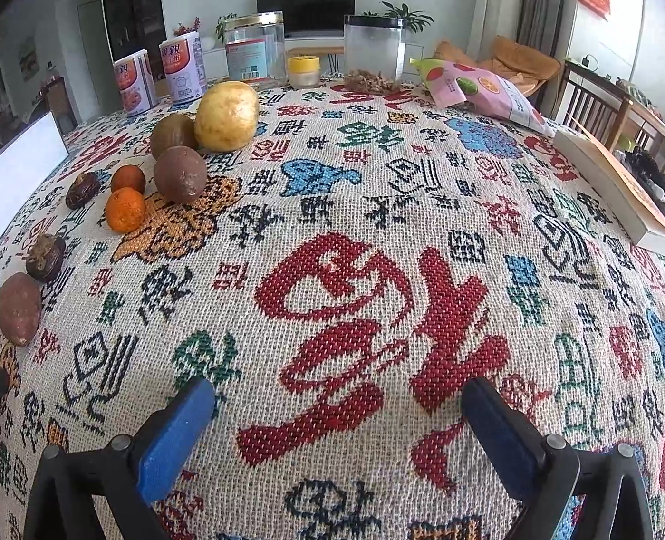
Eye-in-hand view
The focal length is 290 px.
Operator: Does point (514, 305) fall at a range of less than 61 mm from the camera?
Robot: no
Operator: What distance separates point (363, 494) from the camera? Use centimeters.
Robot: 8.1 cm
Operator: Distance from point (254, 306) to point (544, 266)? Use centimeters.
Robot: 17.2 cm
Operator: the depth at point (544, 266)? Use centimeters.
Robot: 15.0 cm
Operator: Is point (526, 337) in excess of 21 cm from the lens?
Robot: no
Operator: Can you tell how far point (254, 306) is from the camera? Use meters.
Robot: 0.134 m
